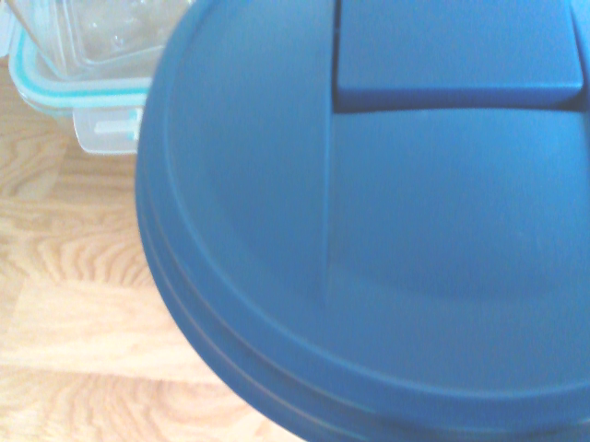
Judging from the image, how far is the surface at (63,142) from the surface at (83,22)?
They're about 0.075 metres apart.

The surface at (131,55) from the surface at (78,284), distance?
It's about 0.131 metres.

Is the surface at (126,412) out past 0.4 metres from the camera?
no

